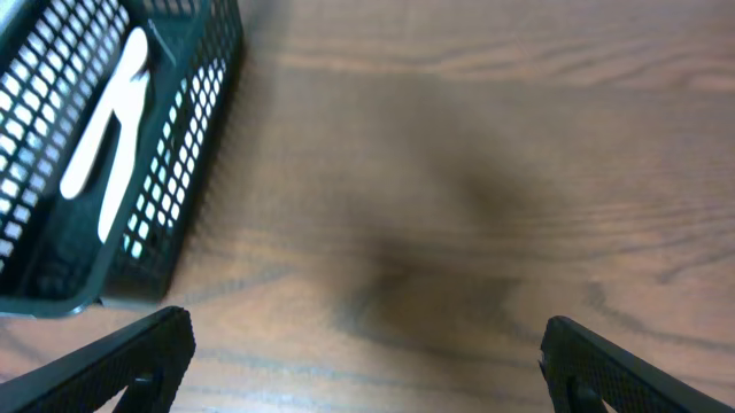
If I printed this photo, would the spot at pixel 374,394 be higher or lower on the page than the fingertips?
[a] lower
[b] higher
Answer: [a]
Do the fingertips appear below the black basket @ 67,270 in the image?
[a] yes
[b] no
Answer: [a]
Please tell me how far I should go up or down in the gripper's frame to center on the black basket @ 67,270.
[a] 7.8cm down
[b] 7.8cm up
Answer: [a]
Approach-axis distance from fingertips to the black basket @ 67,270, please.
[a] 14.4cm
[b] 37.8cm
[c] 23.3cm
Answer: [a]
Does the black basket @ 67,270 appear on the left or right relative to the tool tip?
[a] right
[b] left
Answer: [b]
